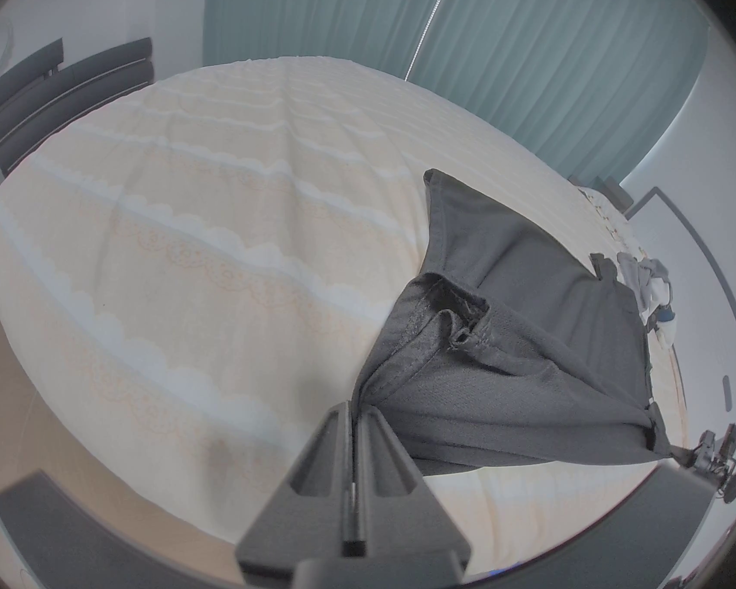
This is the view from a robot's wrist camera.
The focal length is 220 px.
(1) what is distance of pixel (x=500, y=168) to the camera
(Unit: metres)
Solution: 0.394 m, roughly.
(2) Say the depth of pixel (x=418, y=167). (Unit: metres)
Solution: Estimated at 0.246 m.
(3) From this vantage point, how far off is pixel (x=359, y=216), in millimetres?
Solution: Looks like 165 mm.
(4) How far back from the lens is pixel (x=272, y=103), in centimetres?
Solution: 23.7 cm.
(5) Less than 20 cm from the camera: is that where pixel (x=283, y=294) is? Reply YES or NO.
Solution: YES.
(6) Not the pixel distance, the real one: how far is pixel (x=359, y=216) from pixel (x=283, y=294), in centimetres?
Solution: Looks like 8.7 cm.
